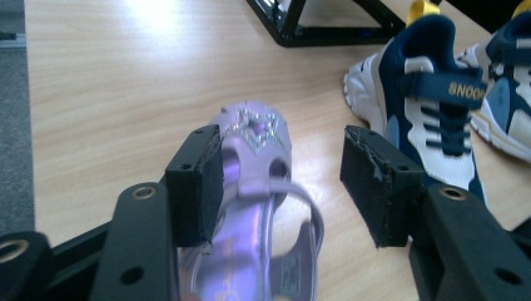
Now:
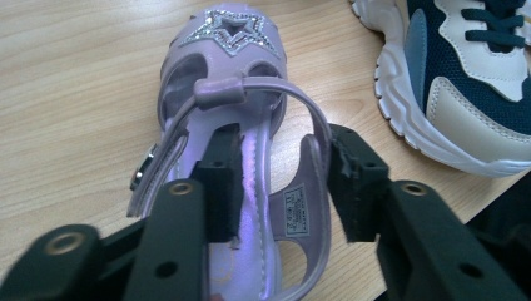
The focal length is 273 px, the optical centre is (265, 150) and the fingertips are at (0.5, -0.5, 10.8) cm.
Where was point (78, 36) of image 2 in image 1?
[130, 111]
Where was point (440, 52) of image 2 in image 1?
[408, 152]
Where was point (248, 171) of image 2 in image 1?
[255, 236]
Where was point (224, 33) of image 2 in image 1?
[251, 132]
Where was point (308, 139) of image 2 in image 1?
[308, 226]
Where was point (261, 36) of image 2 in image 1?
[276, 135]
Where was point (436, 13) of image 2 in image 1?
[405, 121]
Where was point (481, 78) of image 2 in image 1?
[438, 175]
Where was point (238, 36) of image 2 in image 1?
[261, 136]
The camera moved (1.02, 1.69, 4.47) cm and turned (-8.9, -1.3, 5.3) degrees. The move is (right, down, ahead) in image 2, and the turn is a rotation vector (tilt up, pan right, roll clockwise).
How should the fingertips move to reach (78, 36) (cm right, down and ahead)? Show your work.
Match in image 1: (130, 111)
Lens distortion: small
Corrected for the turn = (130, 111) rotated by (8.9, 1.3, -5.3) degrees = (128, 80)
Shift in x = 128 − 78 = 50 px
Pixels from centre = 128 − 265 = -137 px
Depth = (focal length × move right − pixels from centre × move ahead) ÷ shift = (273 × 1.02 − (-137) × 4.47) ÷ 50 = (278.46 − (-612.39)) ÷ 50 = 890.85 ÷ 50 = 17.8 cm
Right of the camera ≈ -12.4 cm
Down from the camera ≈ -7.5 cm
From the fingertips = (right, down, depth) − fingertips = (-12.4, -7.5, 17.8) − (0.5, -0.5, 10.8) = (-12.9, -7.0, 7.0) cm
Would closing now pinch that exact spot? no
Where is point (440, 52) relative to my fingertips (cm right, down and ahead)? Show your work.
Match in image 1: (408, 152)
Lens distortion: small
Corrected for the turn = (408, 152) rotated by (8.9, 1.3, -5.3) degrees = (416, 95)
Shift in y = 95 − 52 = 43 px
Pixels from centre = 95 − 150 = -55 px
Depth = (focal length × move down − pixels from centre × move ahead) ÷ shift = (273 × 1.69 − (-55) × 4.47) ÷ 43 = (461.37 − (-245.85)) ÷ 43 = 707.22 ÷ 43 = 16.4 cm
Right of the camera = (x − centre x) × depth ÷ focal length = (440 − 265) × 16.4 ÷ 273 = 10.5 cm
Down from the camera = (y − centre y) × depth ÷ focal length = (52 − 150) × 16.4 ÷ 273 = -5.9 cm
From the fingertips = (right, down, depth) − fingertips = (10.5, -5.9, 16.4) − (0.5, -0.5, 10.8) = (10.0, -5.4, 5.6) cm
Would closing now pinch that exact spot? no
